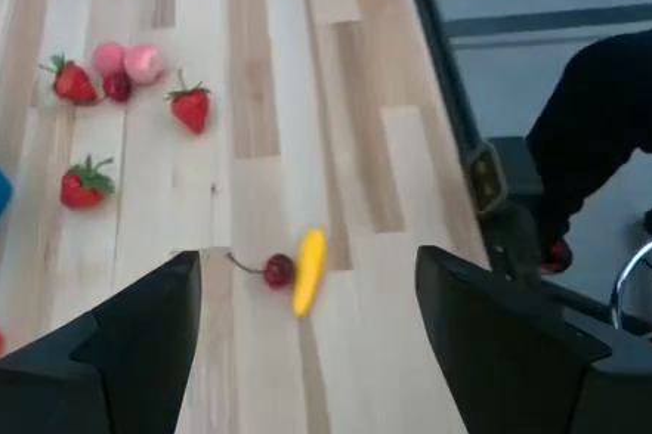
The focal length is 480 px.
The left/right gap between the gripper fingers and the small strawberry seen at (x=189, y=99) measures 70 millimeters to the left.
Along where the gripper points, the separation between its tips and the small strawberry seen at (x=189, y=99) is 295 millimeters.
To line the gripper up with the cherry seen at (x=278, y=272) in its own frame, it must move 115 millimeters down.
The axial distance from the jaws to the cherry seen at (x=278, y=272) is 196 millimeters.
